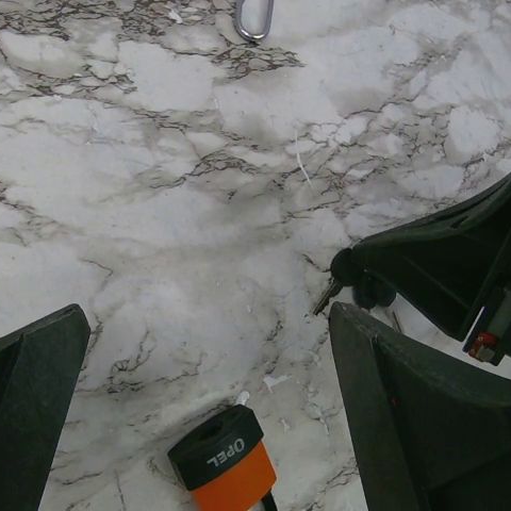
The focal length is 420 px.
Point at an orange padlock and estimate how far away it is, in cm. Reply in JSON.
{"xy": [219, 460], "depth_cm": 19.5}
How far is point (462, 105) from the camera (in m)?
0.35
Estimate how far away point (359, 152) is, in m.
0.29
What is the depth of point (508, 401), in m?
0.06
